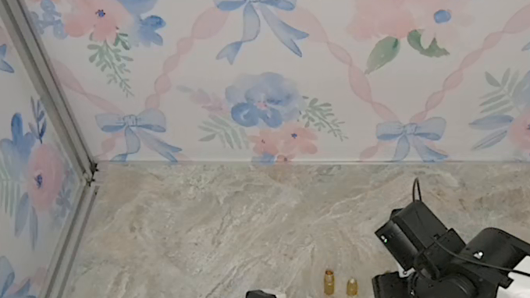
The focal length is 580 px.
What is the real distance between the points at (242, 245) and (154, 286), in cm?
17.6
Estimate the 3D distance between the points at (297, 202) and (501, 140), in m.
0.450
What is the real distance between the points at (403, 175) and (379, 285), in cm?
52.0
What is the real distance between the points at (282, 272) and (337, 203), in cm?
19.5
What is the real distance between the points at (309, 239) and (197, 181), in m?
0.281
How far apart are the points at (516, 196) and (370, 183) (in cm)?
29.8
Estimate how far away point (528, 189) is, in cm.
120.4
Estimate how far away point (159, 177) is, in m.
1.217
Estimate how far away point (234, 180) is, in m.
1.211
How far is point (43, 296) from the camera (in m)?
1.092
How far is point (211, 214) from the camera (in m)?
1.153
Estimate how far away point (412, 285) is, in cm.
70.1
